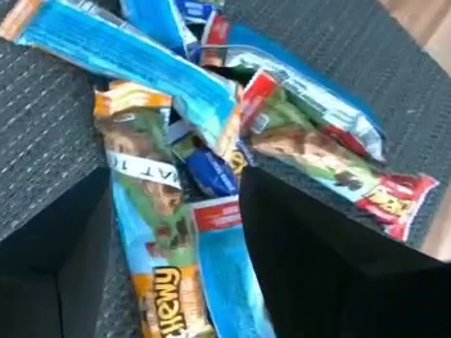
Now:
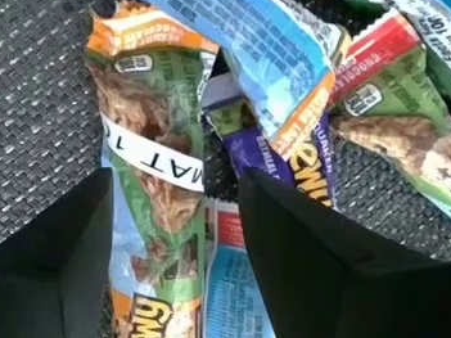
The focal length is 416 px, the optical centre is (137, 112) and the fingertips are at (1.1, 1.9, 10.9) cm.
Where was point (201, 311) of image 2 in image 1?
[199, 275]
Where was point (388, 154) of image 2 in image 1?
[284, 152]
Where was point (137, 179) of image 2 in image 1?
[139, 186]
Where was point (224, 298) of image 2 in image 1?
[213, 264]
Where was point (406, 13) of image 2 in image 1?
[267, 70]
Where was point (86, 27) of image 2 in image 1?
[88, 106]
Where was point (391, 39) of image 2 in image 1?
[263, 85]
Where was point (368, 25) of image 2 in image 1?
[249, 80]
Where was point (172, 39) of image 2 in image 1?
[143, 102]
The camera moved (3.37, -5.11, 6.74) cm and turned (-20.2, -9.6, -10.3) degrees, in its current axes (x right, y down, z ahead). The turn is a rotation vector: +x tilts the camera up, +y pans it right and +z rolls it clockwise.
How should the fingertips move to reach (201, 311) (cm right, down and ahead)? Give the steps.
Same point in image 1: (199, 275)
Lens distortion: small
With the camera's turn undone = (199, 275) rotated by (20.2, 9.6, 10.3) degrees = (249, 138)
Disparity in y = 138 - 311 = -173 px
Pixels from centre = 138 - 112 = 26 px
Depth = (focal length * move down - pixels from centre * move ahead) / disparity = (416 * (-5.11) - 26 * 6.74) / (-173) = (-2125.76 - 175.24) / (-173) = -2301 / (-173) = 13.3 cm
Right of the camera = (x - centre x) * depth / focal length = (201 - 137) * 13.3 / 416 = 2.0 cm
Down from the camera = (y - centre y) * depth / focal length = (311 - 112) * 13.3 / 416 = 6.4 cm
Offset = (right, down, depth) - fingertips = (2.0, 6.4, 13.3) - (1.1, 1.9, 10.9) = (0.9, 4.5, 2.4) cm
If I closed now, would that point be between the fingertips? no
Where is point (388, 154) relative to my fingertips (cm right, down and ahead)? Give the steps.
Same point in image 1: (284, 152)
Lens distortion: small
With the camera's turn undone = (284, 152) rotated by (20.2, 9.6, 10.3) degrees = (375, 36)
Disparity in y = 36 - 154 = -118 px
Pixels from centre = 36 - 112 = -76 px
Depth = (focal length * move down - pixels from centre * move ahead) / disparity = (416 * (-5.11) - (-76) * 6.74) / (-118) = (-2125.76 - (-512.24)) / (-118) = -1613.52 / (-118) = 13.7 cm
Right of the camera = (x - centre x) * depth / focal length = (388 - 137) * 13.7 / 416 = 8.3 cm
Down from the camera = (y - centre y) * depth / focal length = (154 - 112) * 13.7 / 416 = 1.4 cm
Offset = (right, down, depth) - fingertips = (8.3, 1.4, 13.7) - (1.1, 1.9, 10.9) = (7.2, -0.5, 2.8) cm
If I closed now, would that point be between the fingertips? no
